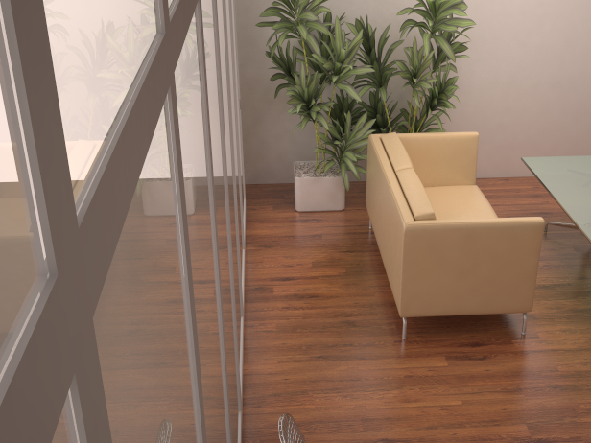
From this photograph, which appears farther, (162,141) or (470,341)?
(470,341)

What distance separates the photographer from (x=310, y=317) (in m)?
5.63

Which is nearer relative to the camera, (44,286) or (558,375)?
(44,286)

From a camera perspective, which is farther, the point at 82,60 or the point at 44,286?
the point at 82,60

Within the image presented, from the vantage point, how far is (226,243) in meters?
3.85

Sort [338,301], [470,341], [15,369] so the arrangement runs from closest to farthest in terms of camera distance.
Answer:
[15,369]
[470,341]
[338,301]

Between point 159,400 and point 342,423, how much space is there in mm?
3318

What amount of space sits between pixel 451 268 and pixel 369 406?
1.03 metres

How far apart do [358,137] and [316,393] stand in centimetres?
281

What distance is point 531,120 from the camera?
25.6 ft

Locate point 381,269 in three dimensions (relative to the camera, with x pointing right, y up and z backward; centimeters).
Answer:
(64, -36, -627)

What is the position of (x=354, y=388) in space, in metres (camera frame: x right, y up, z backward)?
(0.34, -0.97, -4.85)

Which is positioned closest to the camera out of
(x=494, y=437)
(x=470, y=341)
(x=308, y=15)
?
(x=494, y=437)

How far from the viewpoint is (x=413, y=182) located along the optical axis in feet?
18.3

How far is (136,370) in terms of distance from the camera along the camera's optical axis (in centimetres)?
116

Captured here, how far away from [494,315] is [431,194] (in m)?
1.28

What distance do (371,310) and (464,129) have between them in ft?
9.02

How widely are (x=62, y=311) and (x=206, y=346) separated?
1.69 meters

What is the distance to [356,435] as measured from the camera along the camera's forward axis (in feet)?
14.6

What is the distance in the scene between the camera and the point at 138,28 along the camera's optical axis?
1352 millimetres

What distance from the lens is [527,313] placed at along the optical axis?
5.63 meters

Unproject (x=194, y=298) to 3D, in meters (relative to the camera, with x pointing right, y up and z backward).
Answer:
(-0.24, -0.18, -2.00)

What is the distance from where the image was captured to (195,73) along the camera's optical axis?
2448mm
